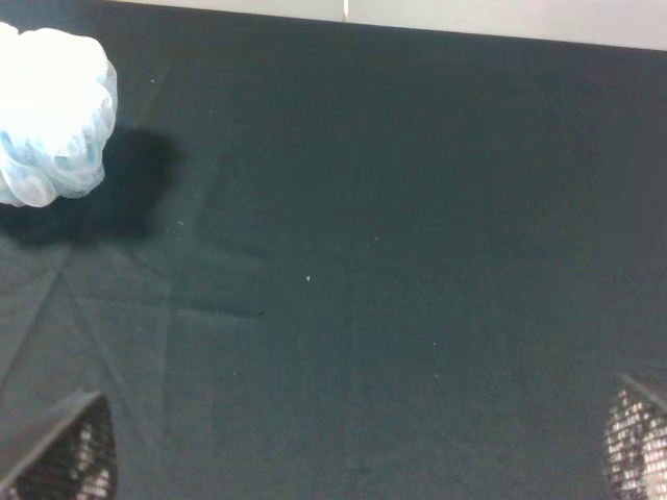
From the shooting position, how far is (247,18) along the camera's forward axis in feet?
2.147

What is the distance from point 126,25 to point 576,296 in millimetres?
497

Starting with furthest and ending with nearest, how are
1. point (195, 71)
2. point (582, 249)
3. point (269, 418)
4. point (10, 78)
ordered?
point (195, 71) > point (582, 249) > point (10, 78) > point (269, 418)

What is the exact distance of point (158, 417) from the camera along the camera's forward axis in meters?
0.376

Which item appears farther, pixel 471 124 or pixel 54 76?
pixel 471 124

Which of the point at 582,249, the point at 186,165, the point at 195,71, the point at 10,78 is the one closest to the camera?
the point at 10,78

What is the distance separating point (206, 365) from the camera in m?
0.399

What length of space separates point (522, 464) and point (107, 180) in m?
0.362

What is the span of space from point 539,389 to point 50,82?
0.376 metres

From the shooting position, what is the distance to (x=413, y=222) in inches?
18.87

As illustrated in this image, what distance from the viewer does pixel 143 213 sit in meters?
0.480

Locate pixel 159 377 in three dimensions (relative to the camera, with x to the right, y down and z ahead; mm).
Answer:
(-108, 78, 393)

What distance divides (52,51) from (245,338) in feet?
0.805

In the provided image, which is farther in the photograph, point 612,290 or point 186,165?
point 186,165

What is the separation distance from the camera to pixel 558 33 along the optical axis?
0.633m

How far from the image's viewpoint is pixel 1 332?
41.1cm

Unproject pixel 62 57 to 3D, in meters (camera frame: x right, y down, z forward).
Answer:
(-0.192, -0.136, 0.450)

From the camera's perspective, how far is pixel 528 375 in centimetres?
39.8

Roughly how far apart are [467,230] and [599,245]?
3.76 inches

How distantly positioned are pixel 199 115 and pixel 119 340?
9.01 inches

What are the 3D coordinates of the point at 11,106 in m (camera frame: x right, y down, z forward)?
(-0.207, -0.092, 0.410)

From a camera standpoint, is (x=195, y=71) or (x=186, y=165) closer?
(x=186, y=165)

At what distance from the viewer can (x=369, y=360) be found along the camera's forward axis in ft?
1.322
